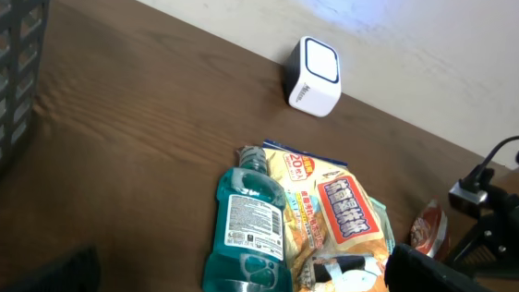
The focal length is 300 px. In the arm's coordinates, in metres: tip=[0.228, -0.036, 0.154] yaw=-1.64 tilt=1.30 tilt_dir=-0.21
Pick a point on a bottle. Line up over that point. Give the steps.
Bottle: pixel (246, 283)
Where the gripper would land: below the image
Gap right in the image ≈ 0.069 m
Gap up in the image ≈ 0.053 m
Image right, in the arm's axes = (cos(yaw), sin(yaw)) = (cos(-1.64), sin(-1.64)) = (-0.069, -0.998)
Image up, in the arm's axes = (-sin(yaw), cos(yaw)) = (0.998, -0.069)
Move = gap right × image right + gap up × image up = 0.069 × (-0.069, -0.998) + 0.053 × (0.998, -0.069) = (0.048, -0.073) m
New position = tip + move = (0.228, -0.036) + (0.048, -0.073) = (0.276, -0.109) m
Length of the move = √(0.048² + (-0.073)²) = 0.087 m
Lined up before moving (within 0.02 m)? 0.087 ≥ 0.02, so no
